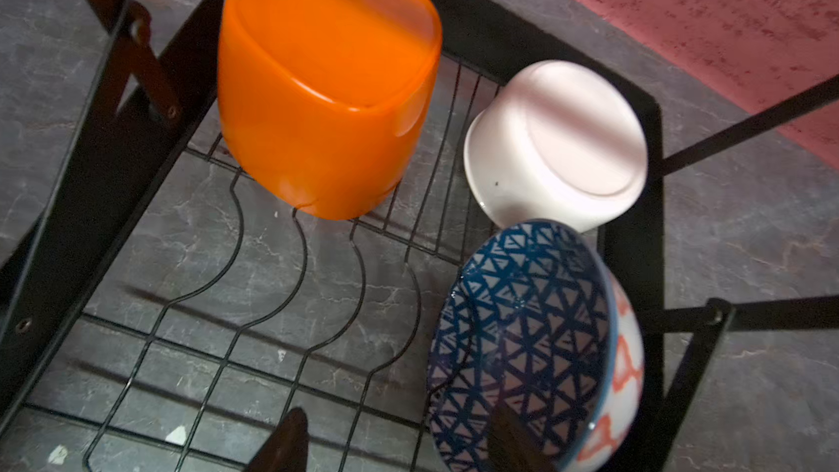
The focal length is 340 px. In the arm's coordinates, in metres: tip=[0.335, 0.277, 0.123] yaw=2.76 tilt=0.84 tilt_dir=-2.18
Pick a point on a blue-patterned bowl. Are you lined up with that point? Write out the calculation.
Blue-patterned bowl: pixel (527, 330)
Going straight down, the gripper lands at: (353, 400)
Gap right in the image ≈ 0.099 m
Gap up in the image ≈ 0.036 m
Image right, in the arm's axes = (cos(yaw), sin(yaw)) = (cos(2.76), sin(2.76)) = (-0.928, 0.372)
Image up, in the arm's axes = (-sin(yaw), cos(yaw)) = (-0.372, -0.928)
Move = gap right * image right + gap up * image up = 0.099 * (-0.928, 0.372) + 0.036 * (-0.372, -0.928) = (-0.105, 0.003) m
Goal = tip + move = (0.335, 0.277) + (-0.105, 0.003) = (0.230, 0.280) m
Distance to move = sqrt((-0.105)^2 + 0.003^2) = 0.105 m
Lined up (within 0.02 m)? 0.105 >= 0.02, so no
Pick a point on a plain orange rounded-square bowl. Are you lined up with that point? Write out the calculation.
Plain orange rounded-square bowl: pixel (331, 32)
Going straight down, the gripper lands at: (353, 400)
Gap right in the image ≈ -0.027 m
Gap up in the image ≈ 0.135 m
Image right, in the arm's axes = (cos(yaw), sin(yaw)) = (cos(2.76), sin(2.76)) = (-0.928, 0.372)
Image up, in the arm's axes = (-sin(yaw), cos(yaw)) = (-0.372, -0.928)
Move = gap right * image right + gap up * image up = -0.027 * (-0.928, 0.372) + 0.135 * (-0.372, -0.928) = (-0.025, -0.135) m
Goal = tip + move = (0.335, 0.277) + (-0.025, -0.135) = (0.310, 0.142) m
Distance to move = sqrt((-0.025)^2 + (-0.135)^2) = 0.137 m
Lined up (within 0.02 m)? 0.137 >= 0.02, so no
